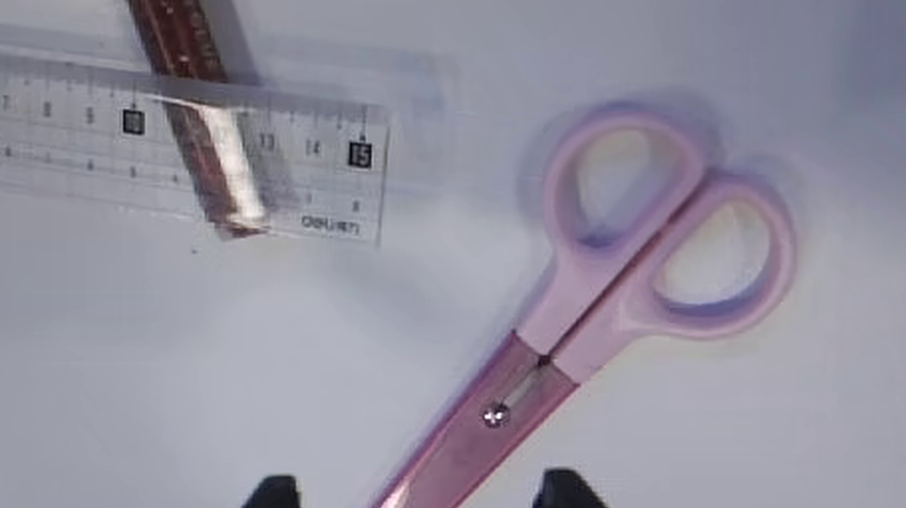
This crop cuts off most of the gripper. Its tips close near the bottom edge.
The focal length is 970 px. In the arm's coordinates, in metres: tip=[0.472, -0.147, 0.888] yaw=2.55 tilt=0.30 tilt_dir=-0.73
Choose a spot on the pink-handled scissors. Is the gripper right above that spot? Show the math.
Pink-handled scissors: at (595, 324)
Going straight down, the gripper lands at: (531, 253)
Gap right in the picture ≈ 0.014 m
Gap up in the picture ≈ -0.012 m
Picture right, in the arm's axes = (cos(yaw), sin(yaw)) = (cos(2.55), sin(2.55)) = (-0.830, 0.558)
Picture up, in the arm's axes = (-sin(yaw), cos(yaw)) = (-0.558, -0.830)
Move = gap right × picture right + gap up × picture up = 0.014 × (-0.830, 0.558) + (-0.012) × (-0.558, -0.830) = (-0.005, 0.018) m
New position = tip + move = (0.472, -0.147) + (-0.005, 0.018) = (0.467, -0.129) m
Distance to move = √((-0.005)² + 0.018²) = 0.019 m
Lined up (within 0.02 m)? 0.019 < 0.02, so yes
